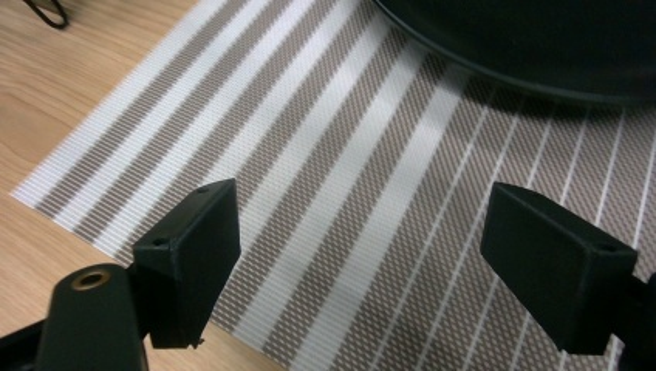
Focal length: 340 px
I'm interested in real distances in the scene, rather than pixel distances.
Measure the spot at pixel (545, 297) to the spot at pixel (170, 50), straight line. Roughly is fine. 19cm
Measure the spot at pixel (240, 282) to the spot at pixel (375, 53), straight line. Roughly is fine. 12cm
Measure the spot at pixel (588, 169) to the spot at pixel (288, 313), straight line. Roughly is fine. 13cm
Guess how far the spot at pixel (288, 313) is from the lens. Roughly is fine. 12cm
